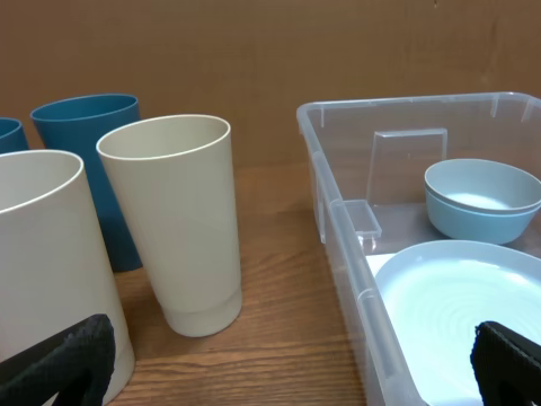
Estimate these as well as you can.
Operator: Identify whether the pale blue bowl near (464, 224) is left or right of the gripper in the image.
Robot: right
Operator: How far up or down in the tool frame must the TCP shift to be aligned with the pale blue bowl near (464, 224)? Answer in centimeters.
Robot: down 11.4 centimeters
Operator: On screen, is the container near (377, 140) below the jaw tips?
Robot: no
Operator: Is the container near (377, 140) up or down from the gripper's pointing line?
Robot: down
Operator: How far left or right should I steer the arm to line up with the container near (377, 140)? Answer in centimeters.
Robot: right 9.7 centimeters
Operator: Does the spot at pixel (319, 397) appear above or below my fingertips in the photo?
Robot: below
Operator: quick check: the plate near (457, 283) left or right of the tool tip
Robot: right
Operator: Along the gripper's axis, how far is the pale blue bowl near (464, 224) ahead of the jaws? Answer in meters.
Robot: 0.260 meters
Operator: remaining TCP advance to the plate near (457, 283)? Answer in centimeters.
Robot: 19.0 centimeters
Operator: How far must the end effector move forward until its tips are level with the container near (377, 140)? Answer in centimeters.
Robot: 36.3 centimeters
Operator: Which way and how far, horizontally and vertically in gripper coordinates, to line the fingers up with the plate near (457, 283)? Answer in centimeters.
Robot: right 14.2 centimeters, down 13.4 centimeters
